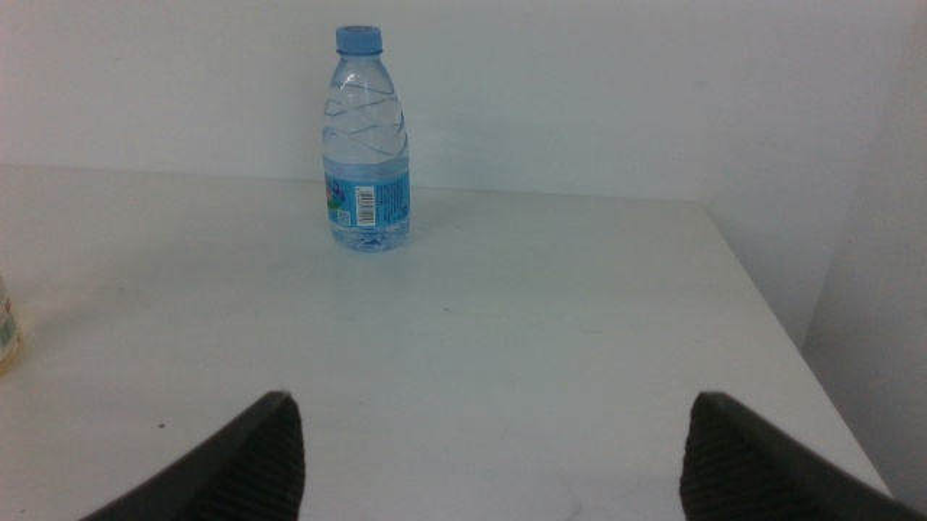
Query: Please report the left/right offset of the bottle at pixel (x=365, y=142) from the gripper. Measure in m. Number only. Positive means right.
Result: -0.080
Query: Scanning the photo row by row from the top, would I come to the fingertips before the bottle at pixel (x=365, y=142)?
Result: no
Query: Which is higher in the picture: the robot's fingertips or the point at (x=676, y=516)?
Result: the robot's fingertips
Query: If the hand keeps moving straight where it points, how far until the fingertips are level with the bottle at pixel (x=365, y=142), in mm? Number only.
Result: 382
